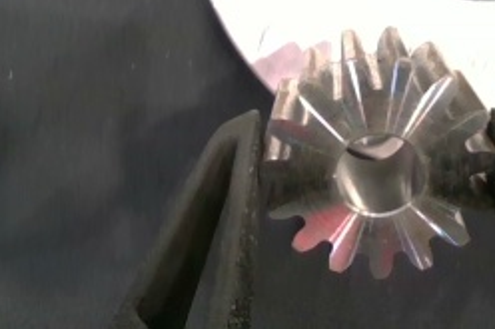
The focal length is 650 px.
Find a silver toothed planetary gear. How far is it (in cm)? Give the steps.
Position in the image: (380, 154)
Edges: (337, 269), (410, 54)
Span in the image = √((410 − 337)² + (269 − 54)²) = 227 px
True span ≈ 4.1 cm
Distance = focal length × true span / span in the image = 650 × 4.1 / 227 = 11.7 cm
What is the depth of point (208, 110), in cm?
16.8
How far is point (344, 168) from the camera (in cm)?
11.6
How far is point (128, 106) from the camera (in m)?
0.168
